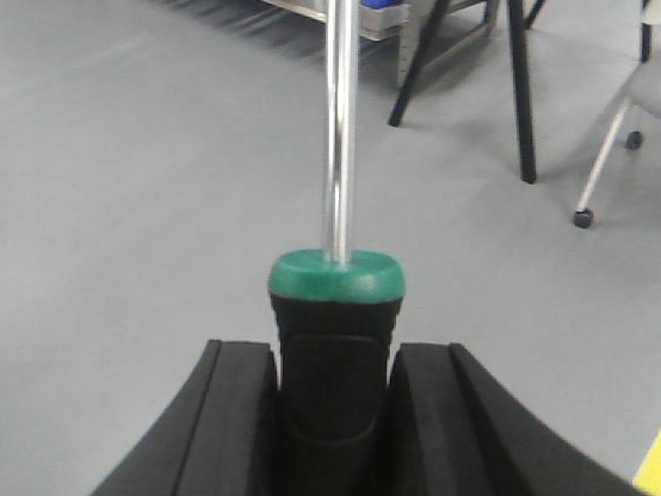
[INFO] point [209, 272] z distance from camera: 1668mm
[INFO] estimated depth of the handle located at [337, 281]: 107mm
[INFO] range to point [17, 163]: 2045mm
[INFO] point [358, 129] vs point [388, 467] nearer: point [388, 467]
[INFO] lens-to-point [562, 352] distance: 1420mm
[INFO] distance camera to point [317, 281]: 107mm
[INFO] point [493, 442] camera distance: 83mm
